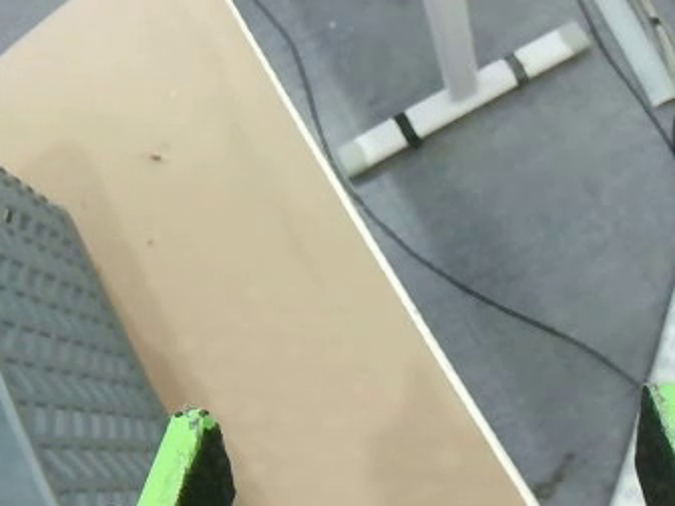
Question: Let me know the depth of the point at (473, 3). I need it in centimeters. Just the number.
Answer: 134.4

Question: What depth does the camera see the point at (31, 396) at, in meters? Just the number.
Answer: 0.234

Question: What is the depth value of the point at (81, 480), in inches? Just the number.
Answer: 9.1

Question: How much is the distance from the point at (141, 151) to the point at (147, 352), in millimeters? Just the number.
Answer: 106

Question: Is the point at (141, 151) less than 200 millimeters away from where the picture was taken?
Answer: No

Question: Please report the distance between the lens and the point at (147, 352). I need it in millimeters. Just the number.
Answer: 348

